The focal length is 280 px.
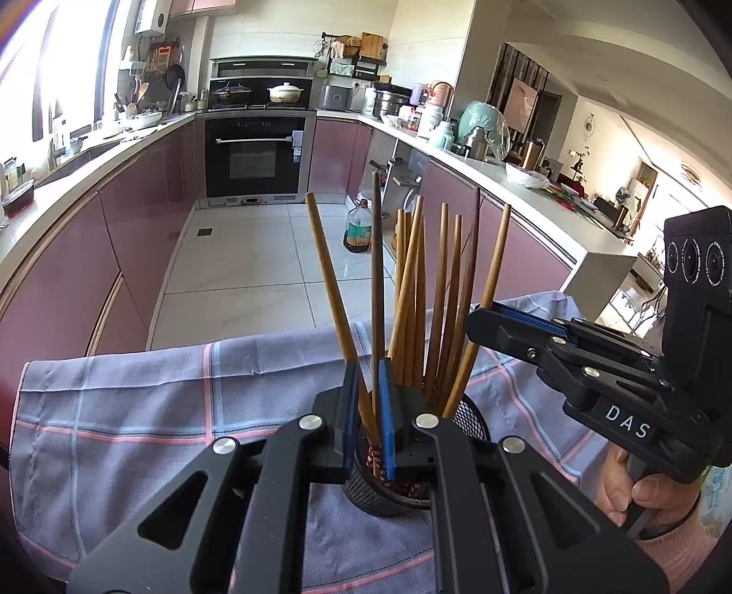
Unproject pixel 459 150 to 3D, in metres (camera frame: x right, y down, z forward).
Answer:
(0.452, -0.722, 1.217)

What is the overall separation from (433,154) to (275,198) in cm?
147.7

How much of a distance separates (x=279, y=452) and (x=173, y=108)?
2351 mm

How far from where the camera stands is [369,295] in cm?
153.1

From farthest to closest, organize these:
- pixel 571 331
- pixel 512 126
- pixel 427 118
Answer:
pixel 512 126 > pixel 427 118 > pixel 571 331

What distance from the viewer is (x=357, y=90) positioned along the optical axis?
205.4 cm

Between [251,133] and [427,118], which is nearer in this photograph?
[427,118]

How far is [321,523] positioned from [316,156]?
2.269 m

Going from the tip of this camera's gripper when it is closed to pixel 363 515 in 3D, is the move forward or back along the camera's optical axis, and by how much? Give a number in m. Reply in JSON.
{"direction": "forward", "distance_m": 0.050}

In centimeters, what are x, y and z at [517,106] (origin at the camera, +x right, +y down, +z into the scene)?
(194.7, -247.2, 267.5)

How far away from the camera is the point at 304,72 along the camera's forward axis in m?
1.833

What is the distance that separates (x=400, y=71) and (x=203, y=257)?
2104 mm

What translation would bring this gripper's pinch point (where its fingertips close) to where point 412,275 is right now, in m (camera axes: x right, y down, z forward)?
(0.026, -0.046, 0.032)

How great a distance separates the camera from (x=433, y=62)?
1.401 meters

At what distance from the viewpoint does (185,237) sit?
160.7cm

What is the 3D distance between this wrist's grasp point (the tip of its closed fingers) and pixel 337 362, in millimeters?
169

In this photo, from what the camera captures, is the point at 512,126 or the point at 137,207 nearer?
the point at 137,207

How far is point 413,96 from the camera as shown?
5.006 ft

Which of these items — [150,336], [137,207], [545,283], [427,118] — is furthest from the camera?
[427,118]

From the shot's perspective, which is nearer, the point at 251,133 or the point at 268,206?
the point at 251,133

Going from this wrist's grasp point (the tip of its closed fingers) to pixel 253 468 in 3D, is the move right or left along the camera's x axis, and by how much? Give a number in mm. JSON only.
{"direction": "left", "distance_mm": 34}

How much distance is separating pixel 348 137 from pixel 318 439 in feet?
7.498

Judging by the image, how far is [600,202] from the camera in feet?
7.182

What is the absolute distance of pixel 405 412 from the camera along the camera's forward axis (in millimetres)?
90

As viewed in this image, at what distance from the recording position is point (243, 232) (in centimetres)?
177.7

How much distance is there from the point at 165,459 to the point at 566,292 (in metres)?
0.861

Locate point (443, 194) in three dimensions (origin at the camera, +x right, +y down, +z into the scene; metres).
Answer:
(0.317, -0.425, 1.104)
